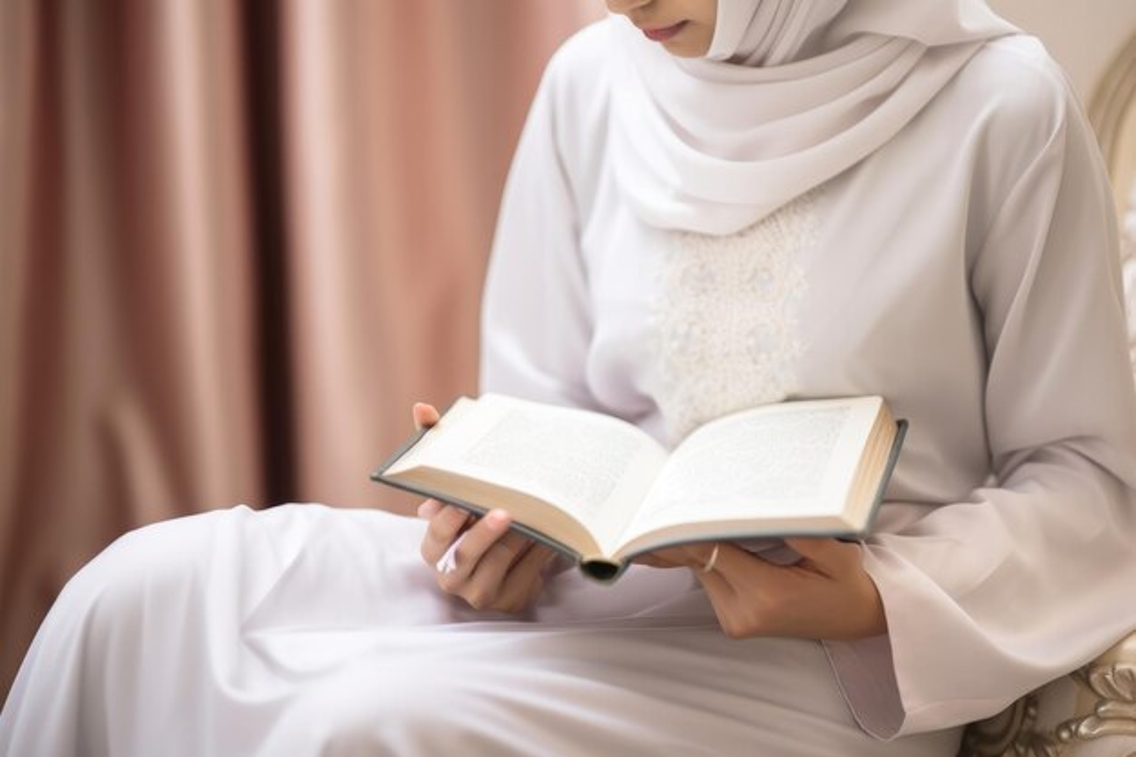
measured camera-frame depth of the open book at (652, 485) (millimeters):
1263
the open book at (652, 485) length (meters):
0.290
